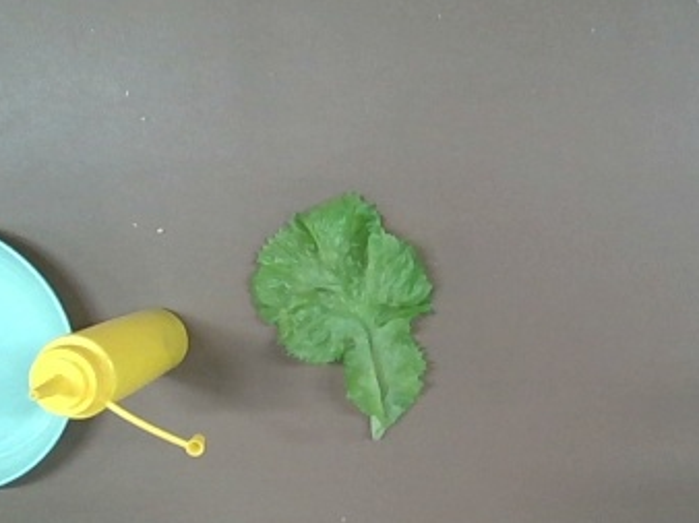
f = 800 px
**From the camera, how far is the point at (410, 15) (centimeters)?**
55.5 centimeters.

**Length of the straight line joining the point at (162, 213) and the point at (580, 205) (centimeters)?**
29.2 centimeters.

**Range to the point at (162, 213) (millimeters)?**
583 millimeters.

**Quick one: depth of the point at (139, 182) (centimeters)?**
58.3 centimeters.

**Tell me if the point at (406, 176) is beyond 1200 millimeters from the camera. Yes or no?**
No.

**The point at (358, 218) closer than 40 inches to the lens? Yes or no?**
Yes.

